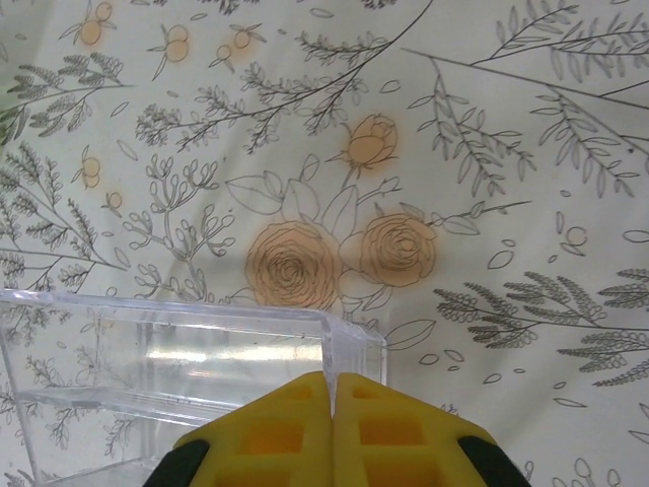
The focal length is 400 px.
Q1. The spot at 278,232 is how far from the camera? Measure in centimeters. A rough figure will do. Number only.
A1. 15

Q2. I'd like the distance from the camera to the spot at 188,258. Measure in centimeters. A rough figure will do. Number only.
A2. 17

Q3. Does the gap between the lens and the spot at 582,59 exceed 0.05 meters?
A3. Yes.

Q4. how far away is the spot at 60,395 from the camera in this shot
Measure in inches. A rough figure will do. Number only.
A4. 7

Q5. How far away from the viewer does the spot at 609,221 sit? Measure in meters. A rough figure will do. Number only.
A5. 0.12

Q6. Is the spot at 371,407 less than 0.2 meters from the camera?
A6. Yes.

